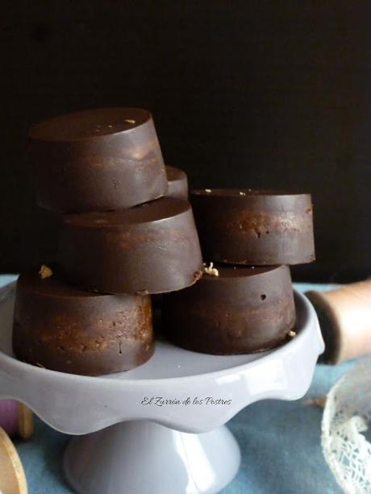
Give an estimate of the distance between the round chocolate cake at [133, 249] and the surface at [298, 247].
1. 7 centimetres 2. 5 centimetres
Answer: 1. 7 centimetres
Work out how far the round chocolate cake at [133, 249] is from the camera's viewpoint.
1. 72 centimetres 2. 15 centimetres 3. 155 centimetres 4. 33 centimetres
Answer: 4. 33 centimetres
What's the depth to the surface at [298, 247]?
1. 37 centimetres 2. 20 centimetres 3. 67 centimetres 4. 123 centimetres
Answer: 1. 37 centimetres
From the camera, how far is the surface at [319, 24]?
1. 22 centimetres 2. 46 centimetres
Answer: 2. 46 centimetres
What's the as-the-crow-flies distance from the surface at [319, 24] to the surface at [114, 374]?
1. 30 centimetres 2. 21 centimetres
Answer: 2. 21 centimetres
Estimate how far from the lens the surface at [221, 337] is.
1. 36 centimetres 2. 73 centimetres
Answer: 1. 36 centimetres
